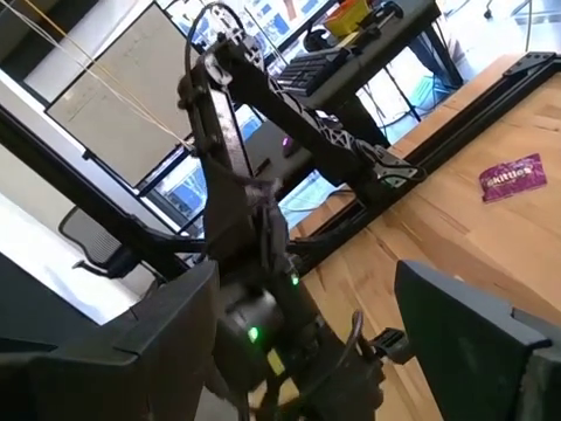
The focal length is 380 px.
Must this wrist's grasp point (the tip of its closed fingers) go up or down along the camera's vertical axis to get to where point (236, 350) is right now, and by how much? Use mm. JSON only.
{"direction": "down", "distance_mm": 80}

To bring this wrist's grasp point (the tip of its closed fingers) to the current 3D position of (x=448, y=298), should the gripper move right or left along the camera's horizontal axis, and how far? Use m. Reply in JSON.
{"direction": "right", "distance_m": 0.025}

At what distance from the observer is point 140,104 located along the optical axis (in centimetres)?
302.4

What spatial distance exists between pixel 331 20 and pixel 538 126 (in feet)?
2.972

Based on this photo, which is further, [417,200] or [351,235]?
[351,235]

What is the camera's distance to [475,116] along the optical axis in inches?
27.05

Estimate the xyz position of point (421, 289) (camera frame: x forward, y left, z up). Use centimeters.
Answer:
(9.0, -3.4, -1.9)

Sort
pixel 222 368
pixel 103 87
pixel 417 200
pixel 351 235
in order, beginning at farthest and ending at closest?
pixel 103 87, pixel 351 235, pixel 417 200, pixel 222 368

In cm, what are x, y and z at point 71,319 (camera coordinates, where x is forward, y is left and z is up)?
(244.0, 136.1, -71.2)

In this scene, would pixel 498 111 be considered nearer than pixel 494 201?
No

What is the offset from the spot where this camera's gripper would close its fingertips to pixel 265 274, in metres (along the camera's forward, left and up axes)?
(0.208, 0.022, -0.035)

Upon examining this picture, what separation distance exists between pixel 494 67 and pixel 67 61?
10.903 feet

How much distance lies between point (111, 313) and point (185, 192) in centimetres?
117.0

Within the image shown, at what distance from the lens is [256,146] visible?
1.296 metres

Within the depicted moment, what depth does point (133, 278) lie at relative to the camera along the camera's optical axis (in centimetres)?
342.4

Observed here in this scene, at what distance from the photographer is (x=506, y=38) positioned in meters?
2.657

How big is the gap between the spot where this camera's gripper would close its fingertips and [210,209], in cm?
26.4

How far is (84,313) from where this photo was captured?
8.498ft

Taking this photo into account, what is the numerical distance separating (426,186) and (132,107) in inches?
112.77

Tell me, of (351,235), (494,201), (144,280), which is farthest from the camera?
(144,280)

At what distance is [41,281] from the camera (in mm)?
2605

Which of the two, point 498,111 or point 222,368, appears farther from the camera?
point 498,111

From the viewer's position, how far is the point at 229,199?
0.351 m

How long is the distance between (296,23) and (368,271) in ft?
9.728

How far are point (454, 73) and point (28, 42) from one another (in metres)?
3.277

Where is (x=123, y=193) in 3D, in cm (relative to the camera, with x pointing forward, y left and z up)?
(323.8, 135.2, 14.6)

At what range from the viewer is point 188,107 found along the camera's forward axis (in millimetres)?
407
